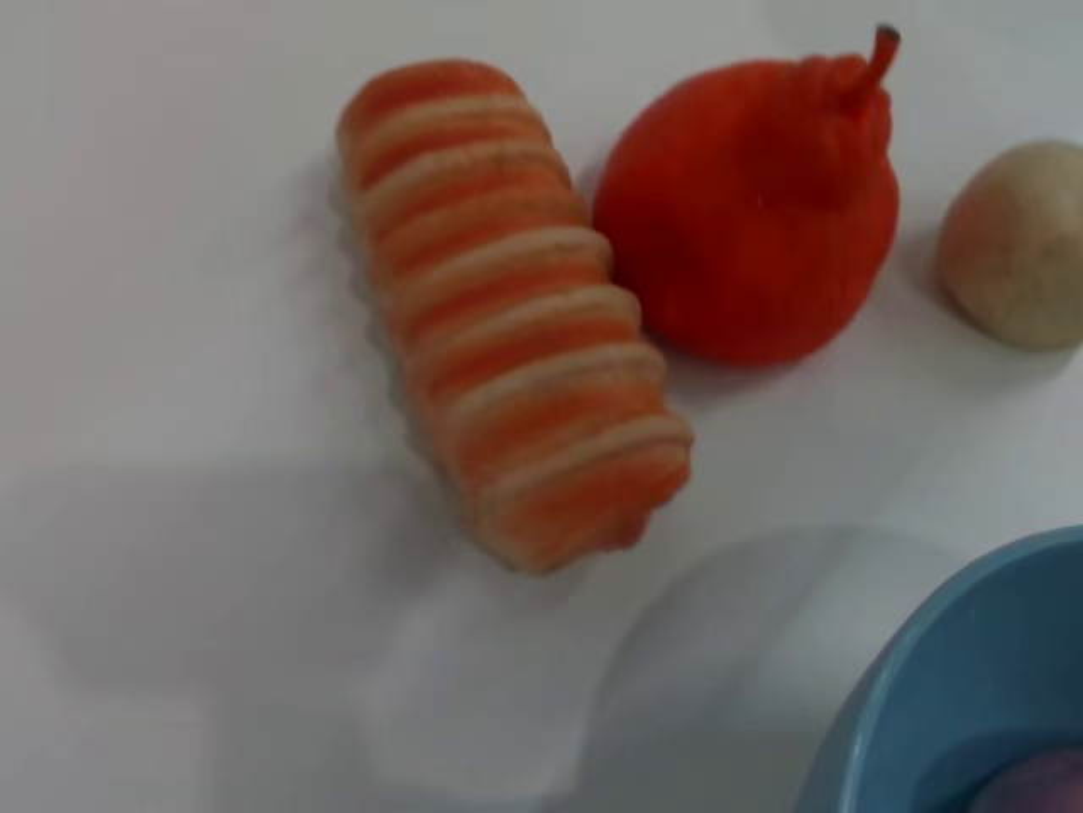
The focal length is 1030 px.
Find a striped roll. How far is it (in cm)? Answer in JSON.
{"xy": [535, 376], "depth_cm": 23.7}
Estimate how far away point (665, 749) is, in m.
0.24
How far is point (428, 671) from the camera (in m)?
0.24
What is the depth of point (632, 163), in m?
0.28
